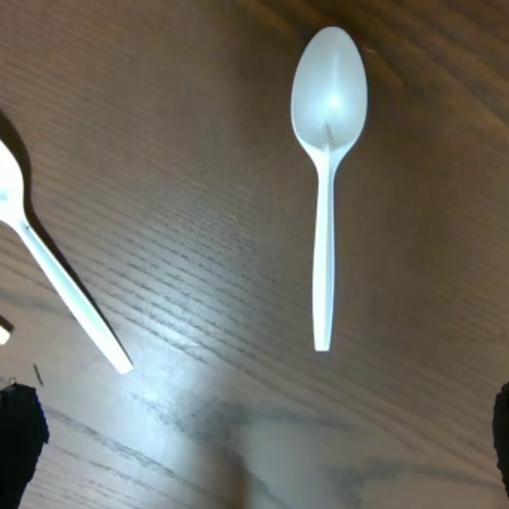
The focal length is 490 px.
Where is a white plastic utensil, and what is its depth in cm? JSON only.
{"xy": [329, 85], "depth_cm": 23.8}
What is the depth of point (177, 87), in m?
0.247
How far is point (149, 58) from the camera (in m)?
0.245
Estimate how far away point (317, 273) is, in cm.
26.5
